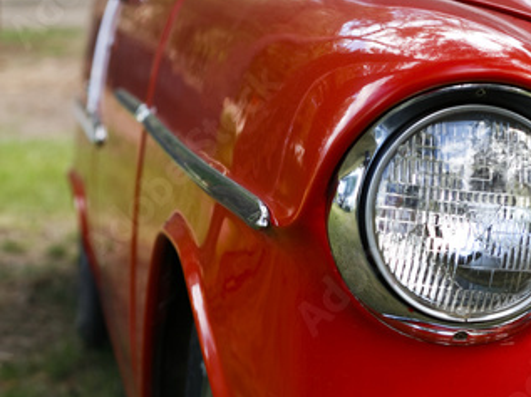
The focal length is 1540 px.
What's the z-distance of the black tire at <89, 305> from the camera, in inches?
167.1in.
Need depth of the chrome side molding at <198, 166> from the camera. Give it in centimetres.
222.5cm.
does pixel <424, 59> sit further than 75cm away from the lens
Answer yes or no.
Yes.
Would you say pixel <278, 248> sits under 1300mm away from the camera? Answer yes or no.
No.
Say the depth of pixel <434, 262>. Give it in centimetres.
186.8cm.
